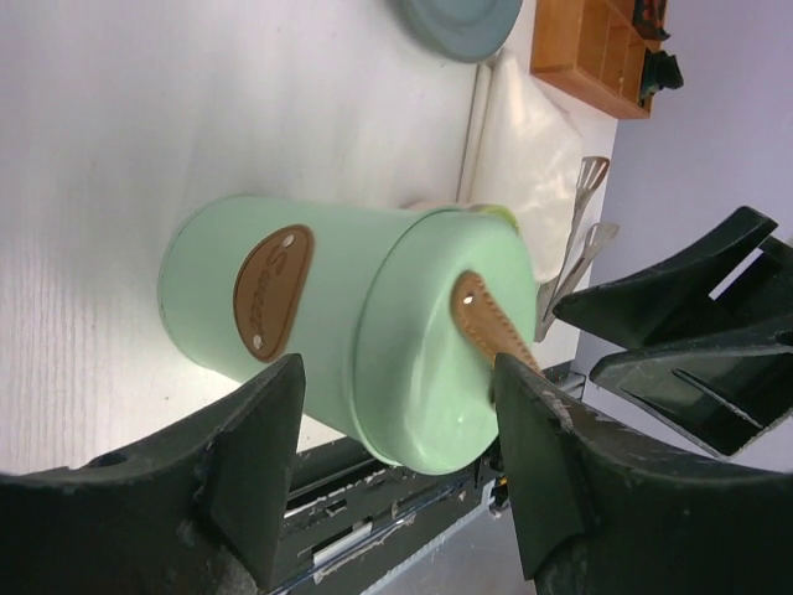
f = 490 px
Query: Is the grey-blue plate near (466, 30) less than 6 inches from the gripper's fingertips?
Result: No.
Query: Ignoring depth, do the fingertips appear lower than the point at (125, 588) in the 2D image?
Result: No.
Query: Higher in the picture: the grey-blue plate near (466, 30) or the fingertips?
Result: The grey-blue plate near (466, 30).
